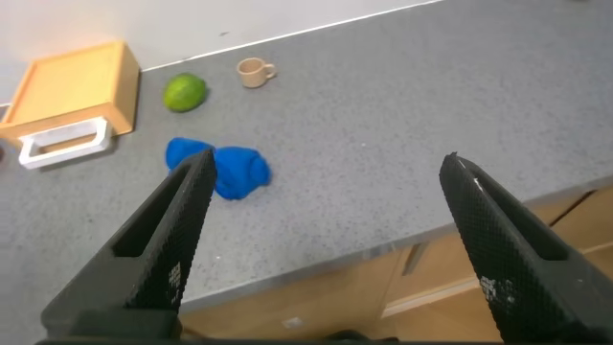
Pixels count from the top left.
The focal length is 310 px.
Is more or less of the handle at (94, 126) found on the photo's left half than on its right half? more
In standard pixel coordinates, does the green lime at (186, 86) have a larger x-coordinate than the handle at (94, 126)? yes
